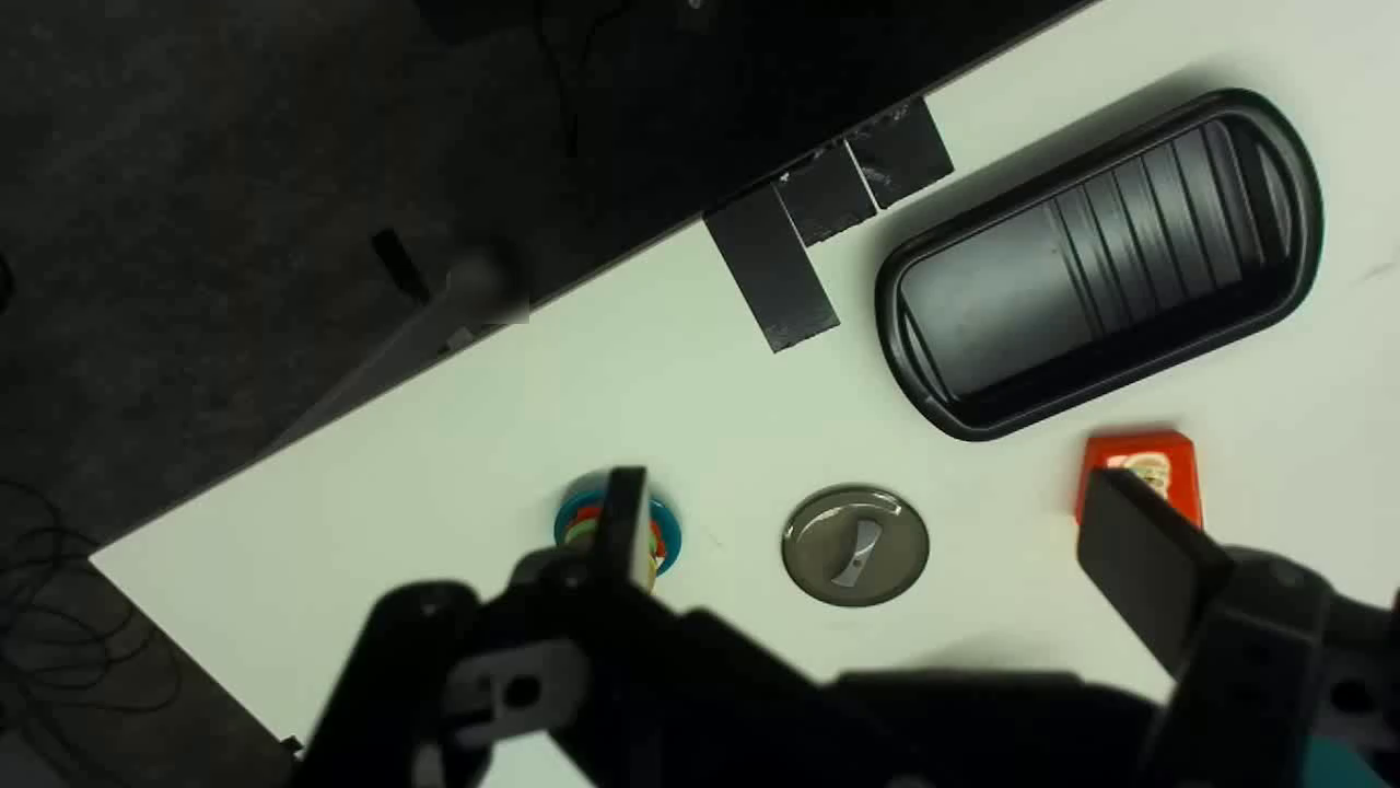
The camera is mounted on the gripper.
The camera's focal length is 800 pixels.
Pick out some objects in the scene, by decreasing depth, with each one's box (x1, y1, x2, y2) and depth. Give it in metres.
1. gray pot lid: [782, 485, 930, 606], 0.617 m
2. black tray: [876, 90, 1322, 440], 0.495 m

